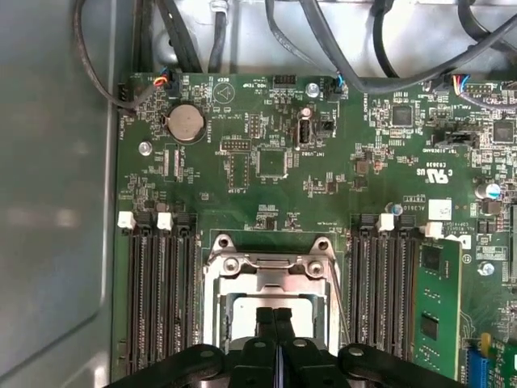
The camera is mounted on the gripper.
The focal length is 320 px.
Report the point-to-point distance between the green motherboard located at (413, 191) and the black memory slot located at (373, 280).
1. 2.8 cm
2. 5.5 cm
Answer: 2
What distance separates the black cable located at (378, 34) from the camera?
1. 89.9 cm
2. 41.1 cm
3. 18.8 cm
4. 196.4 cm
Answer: 3
